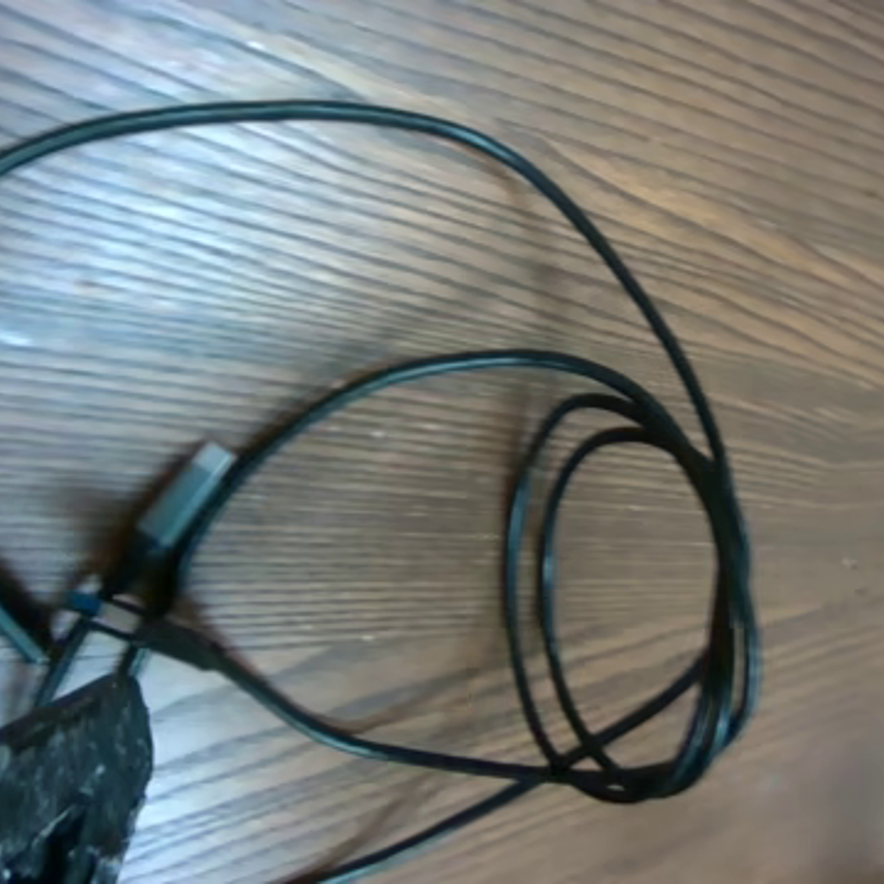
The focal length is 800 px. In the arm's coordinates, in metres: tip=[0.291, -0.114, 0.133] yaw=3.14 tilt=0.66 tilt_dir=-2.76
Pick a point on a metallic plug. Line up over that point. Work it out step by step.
Metallic plug: pixel (182, 502)
Going straight down, the gripper lands at: (222, 470)
Gap right in the picture ~ -0.011 m
Gap up in the picture ~ -0.006 m
Picture right, in the arm's axes = (cos(yaw), sin(yaw)) = (cos(3.14), sin(3.14)) = (-1.000, 0.002)
Picture up, in the arm's axes = (-sin(yaw), cos(yaw)) = (-0.002, -1.000)
Move = gap right * picture right + gap up * picture up = -0.011 * (-1.000, 0.002) + (-0.006) * (-0.002, -1.000) = (0.011, 0.006) m
Target = tip + move = (0.291, -0.114) + (0.011, 0.006) = (0.302, -0.108) m
Length of the move = sqrt(0.011**2 + 0.006**2) = 0.013 m
Lined up before moving (within 0.02 m)? 0.013 < 0.02, so yes
